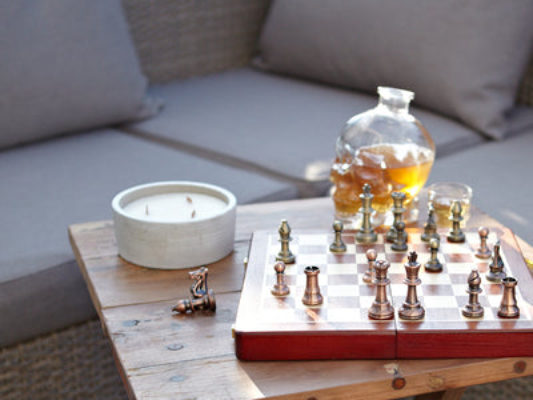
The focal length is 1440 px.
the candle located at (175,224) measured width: 0.13 meters
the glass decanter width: 0.11 meters
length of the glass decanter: 0.16 meters
